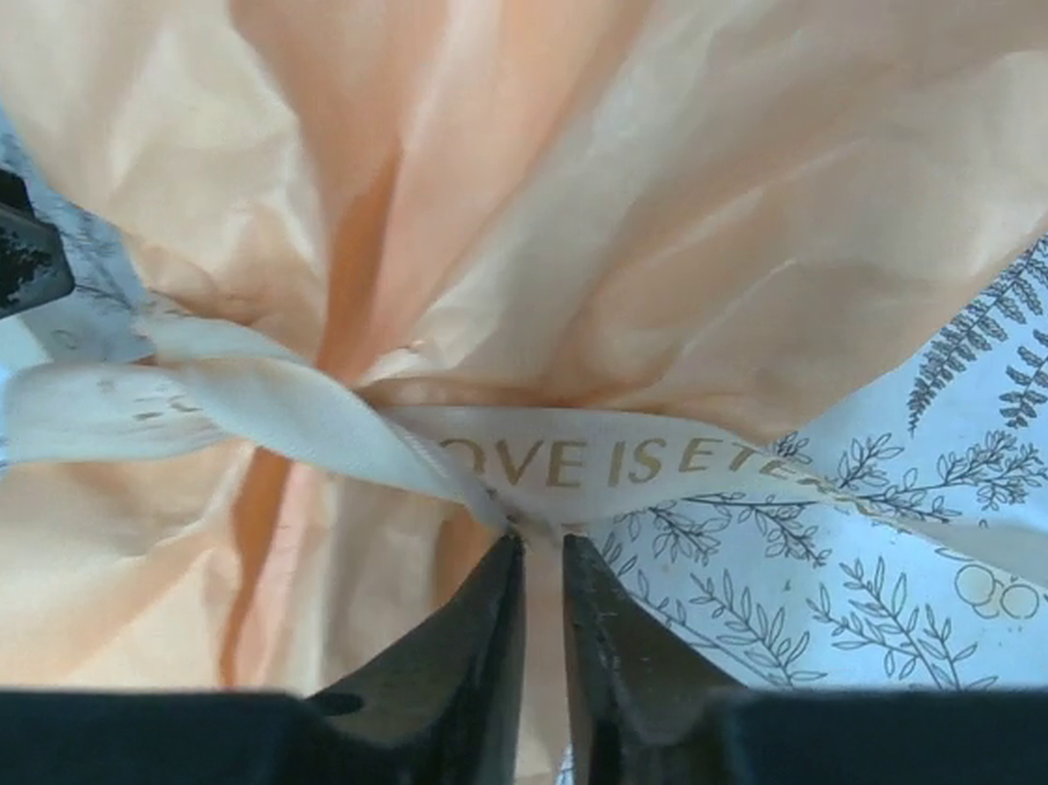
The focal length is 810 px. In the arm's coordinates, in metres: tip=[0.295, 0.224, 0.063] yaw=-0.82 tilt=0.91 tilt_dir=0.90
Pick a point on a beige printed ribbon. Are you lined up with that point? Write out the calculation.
Beige printed ribbon: pixel (564, 467)
Where the gripper would land if lowered straight down: (558, 547)
Error right in the picture ≈ 0.003 m
Error up in the picture ≈ 0.016 m
Picture right, in the arm's axes = (cos(yaw), sin(yaw)) = (cos(-0.82), sin(-0.82)) = (0.682, -0.731)
Picture up, in the arm's axes = (-sin(yaw), cos(yaw)) = (0.731, 0.682)
Move = error right * picture right + error up * picture up = 0.003 * (0.682, -0.731) + 0.016 * (0.731, 0.682) = (0.014, 0.009) m
New position = tip + move = (0.295, 0.224) + (0.014, 0.009) = (0.309, 0.233) m
Distance to move = sqrt(0.014^2 + 0.009^2) = 0.017 m
Lined up (within 0.02 m)? 0.017 < 0.02, so yes
